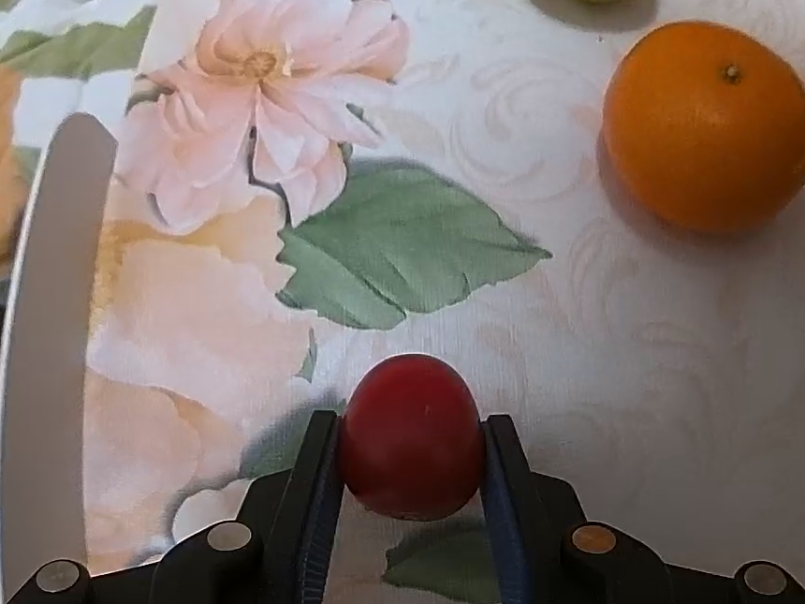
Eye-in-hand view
the small red fruit @ x=408, y=434 grasp width: 2.7 cm
